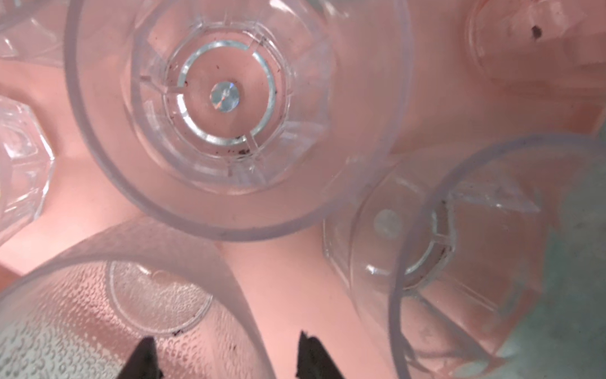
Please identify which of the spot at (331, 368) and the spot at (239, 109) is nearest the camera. The spot at (331, 368).
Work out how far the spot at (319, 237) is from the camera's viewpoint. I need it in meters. 0.196 m.
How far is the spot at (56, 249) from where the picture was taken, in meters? 0.161 m.
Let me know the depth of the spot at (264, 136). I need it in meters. 0.182 m.
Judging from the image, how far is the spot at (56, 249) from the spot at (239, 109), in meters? 0.106 m.
